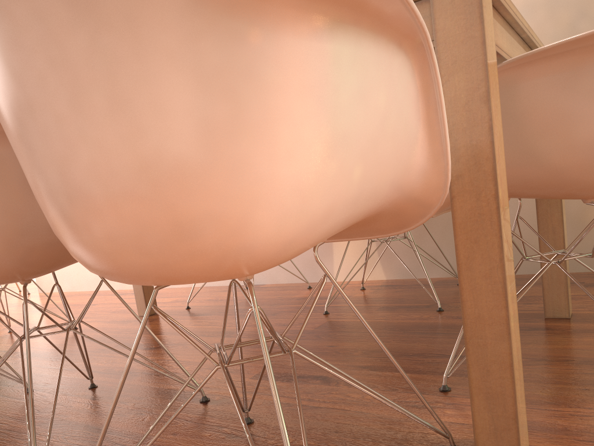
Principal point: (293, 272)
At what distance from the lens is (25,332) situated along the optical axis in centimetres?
110

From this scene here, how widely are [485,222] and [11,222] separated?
88cm

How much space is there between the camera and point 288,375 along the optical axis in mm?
1497

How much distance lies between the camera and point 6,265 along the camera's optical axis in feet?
3.41

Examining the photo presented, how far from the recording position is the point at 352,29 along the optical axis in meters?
0.58

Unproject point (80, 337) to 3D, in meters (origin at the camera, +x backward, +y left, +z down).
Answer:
(-2.45, 1.02, 0.31)

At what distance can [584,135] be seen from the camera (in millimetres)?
986

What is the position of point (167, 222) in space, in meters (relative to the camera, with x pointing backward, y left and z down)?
(-0.57, 0.14, -0.06)

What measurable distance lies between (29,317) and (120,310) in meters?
0.73

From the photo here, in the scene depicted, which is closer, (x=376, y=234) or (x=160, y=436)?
(x=376, y=234)

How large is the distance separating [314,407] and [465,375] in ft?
1.31

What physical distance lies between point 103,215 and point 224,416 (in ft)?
2.61

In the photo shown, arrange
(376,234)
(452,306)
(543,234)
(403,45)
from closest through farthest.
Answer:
(403,45) < (376,234) < (543,234) < (452,306)

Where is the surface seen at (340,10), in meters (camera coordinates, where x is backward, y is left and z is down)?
(-0.55, -0.05, -0.28)

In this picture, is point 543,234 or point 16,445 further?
point 543,234

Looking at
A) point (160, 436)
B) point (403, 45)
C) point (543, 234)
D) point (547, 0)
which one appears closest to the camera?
point (403, 45)

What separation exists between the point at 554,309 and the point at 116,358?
5.15ft

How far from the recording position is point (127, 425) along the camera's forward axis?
130 centimetres

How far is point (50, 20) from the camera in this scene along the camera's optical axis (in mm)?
509

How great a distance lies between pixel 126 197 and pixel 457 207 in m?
0.52

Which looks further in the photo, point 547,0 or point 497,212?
point 547,0

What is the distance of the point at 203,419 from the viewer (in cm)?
127

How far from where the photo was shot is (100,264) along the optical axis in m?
0.66
